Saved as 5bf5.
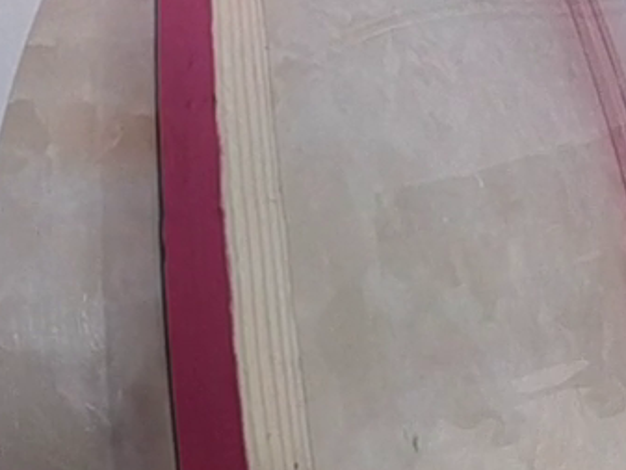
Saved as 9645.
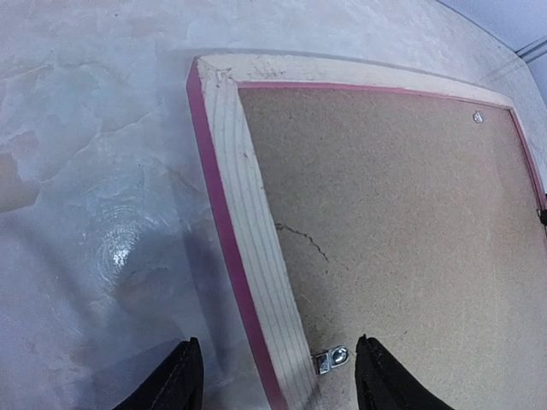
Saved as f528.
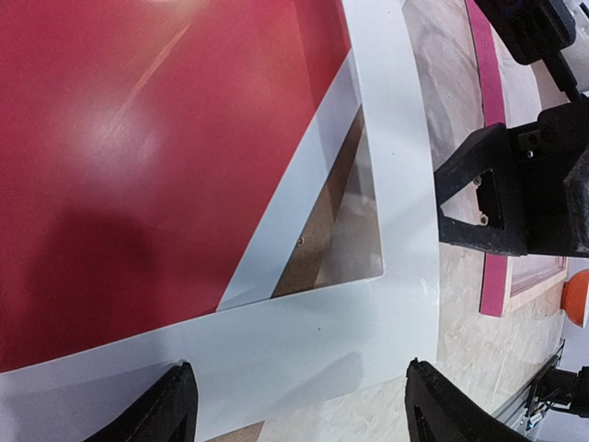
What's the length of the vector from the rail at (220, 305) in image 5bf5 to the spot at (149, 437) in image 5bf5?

26 mm.

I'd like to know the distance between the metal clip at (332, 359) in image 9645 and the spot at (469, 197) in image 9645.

136 mm.

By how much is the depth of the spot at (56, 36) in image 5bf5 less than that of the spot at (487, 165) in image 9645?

71 mm.

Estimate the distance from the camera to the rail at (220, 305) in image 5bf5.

109 mm.

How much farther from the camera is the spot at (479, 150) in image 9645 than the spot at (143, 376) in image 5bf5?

78 mm.

